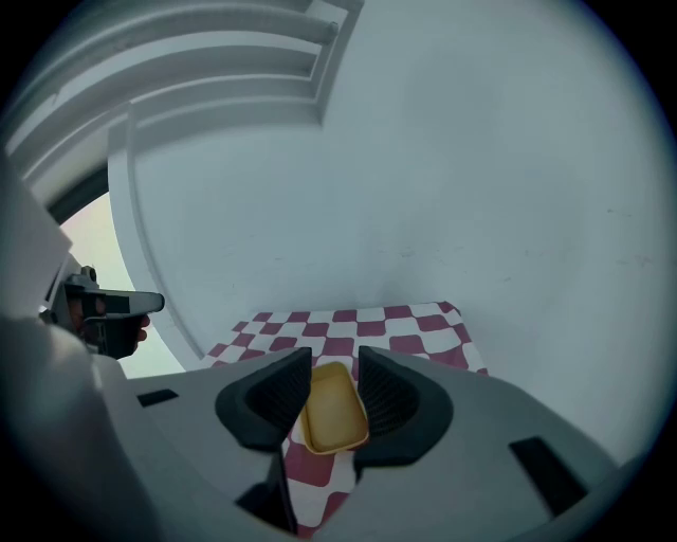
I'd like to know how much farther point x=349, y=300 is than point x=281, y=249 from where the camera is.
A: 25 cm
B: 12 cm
A
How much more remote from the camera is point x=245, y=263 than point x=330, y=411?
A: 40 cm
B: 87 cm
A
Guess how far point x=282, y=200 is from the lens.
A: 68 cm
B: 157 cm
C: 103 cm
A
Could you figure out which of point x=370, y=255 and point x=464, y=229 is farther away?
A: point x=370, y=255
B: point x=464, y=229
A
